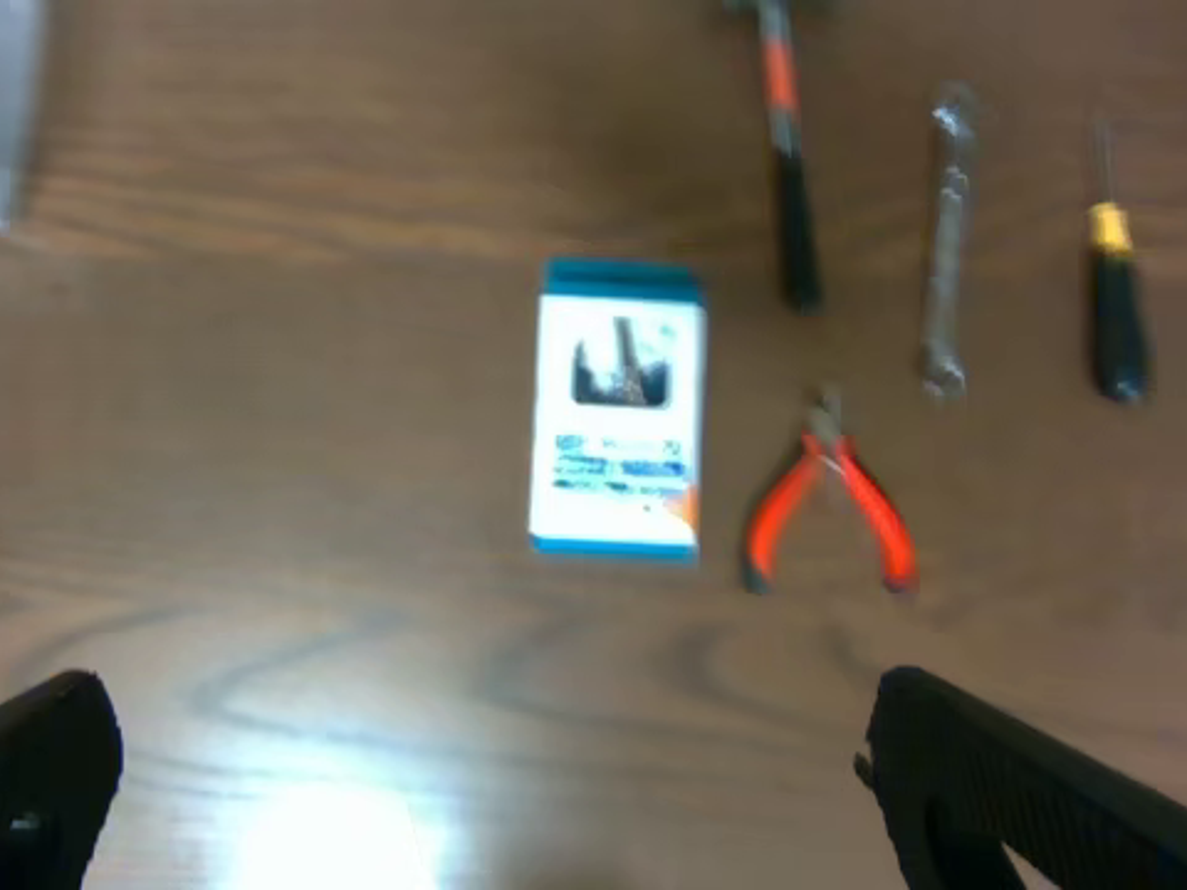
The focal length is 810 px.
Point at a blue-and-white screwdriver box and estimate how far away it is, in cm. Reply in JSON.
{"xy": [619, 379], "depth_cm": 38.5}
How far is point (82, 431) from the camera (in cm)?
41.0
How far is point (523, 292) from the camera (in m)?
0.413
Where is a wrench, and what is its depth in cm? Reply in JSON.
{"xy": [943, 372], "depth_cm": 39.9}
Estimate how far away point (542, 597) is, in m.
0.397
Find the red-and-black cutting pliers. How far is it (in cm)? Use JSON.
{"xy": [827, 448], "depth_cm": 39.1}
